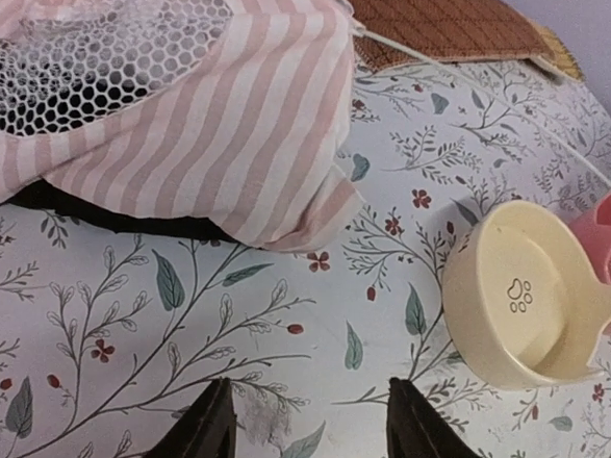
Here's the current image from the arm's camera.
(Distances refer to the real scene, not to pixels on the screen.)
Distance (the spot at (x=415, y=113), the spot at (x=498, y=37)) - 200 mm
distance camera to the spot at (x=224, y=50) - 136 mm
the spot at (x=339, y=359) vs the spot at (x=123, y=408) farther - The spot at (x=339, y=359)
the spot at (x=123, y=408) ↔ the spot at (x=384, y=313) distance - 149 mm
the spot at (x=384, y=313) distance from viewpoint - 197 mm
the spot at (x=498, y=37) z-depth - 344 mm
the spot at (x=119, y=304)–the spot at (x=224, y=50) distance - 134 mm
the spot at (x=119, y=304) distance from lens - 165 mm
